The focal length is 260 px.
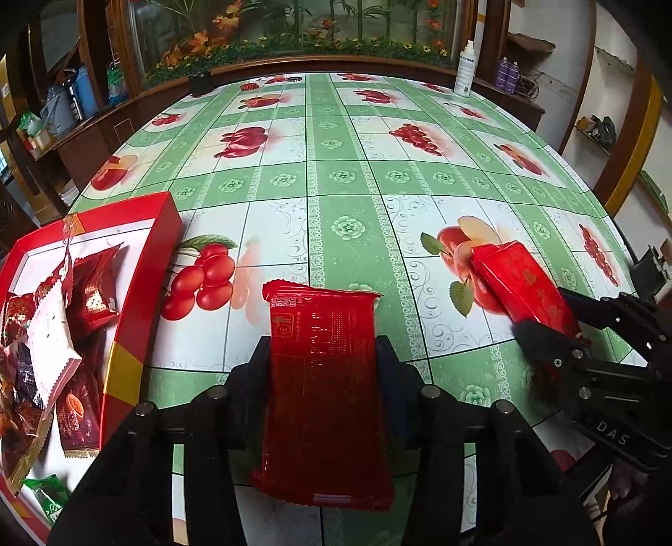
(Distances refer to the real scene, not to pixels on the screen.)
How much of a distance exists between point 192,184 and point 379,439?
10.04 inches

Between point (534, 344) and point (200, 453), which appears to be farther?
point (534, 344)

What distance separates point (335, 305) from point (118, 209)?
180 millimetres

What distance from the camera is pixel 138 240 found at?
159 mm

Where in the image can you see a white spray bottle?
(465, 72)

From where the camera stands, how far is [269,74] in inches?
37.35

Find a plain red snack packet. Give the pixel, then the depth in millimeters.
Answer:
[324, 378], 101 millimeters

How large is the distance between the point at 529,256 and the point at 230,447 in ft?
0.674

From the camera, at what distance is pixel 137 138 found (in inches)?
12.10

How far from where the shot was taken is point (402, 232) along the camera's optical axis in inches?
7.02

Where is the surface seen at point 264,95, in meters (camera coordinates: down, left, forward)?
(-0.345, 0.114, 0.401)

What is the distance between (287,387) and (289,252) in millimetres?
92

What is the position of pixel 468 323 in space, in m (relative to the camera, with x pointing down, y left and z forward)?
(0.028, -0.086, 0.136)

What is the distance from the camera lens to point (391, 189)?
0.209 metres

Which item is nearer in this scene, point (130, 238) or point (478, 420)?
point (478, 420)

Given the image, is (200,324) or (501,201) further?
(501,201)

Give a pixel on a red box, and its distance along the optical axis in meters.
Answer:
(139, 294), 0.112 meters

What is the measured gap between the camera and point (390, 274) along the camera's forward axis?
6.17 inches

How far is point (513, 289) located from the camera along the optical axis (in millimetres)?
129

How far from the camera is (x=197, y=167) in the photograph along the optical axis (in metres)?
0.240
